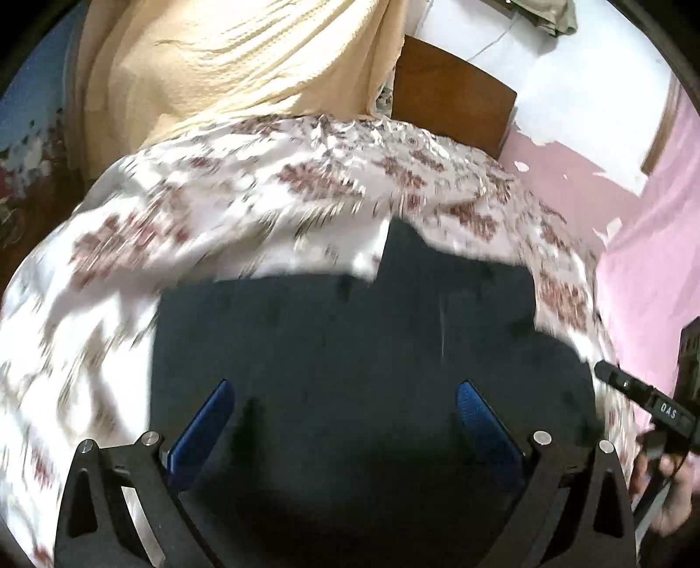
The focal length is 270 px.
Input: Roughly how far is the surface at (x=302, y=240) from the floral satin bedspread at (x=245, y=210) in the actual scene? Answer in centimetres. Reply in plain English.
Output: I get 8.0 centimetres.
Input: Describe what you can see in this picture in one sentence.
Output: A dark garment or cloth lies on a bed with a shiny white and reddish floral cover, with gripper jaws at the bottom, a pale yellow cloth behind, and a hand beside a dark device at the right edge.
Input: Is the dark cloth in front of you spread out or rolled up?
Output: The dark cloth is spread out over the bed.
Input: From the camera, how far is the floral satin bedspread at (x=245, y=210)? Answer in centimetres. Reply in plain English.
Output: Estimated at 29.3 centimetres.
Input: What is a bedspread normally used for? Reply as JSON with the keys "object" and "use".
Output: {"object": "bedspread", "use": "covering a bed"}
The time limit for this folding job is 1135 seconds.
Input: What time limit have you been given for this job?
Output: 1135 seconds
